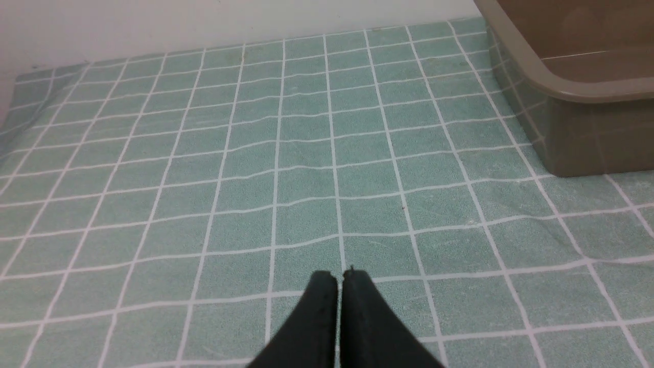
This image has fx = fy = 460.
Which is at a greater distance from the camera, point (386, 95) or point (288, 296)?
Point (386, 95).
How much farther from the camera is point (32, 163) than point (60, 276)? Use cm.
Around 10.8 centimetres.
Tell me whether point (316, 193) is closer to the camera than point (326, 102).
Yes.
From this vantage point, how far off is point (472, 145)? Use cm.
Around 36.6 centimetres.
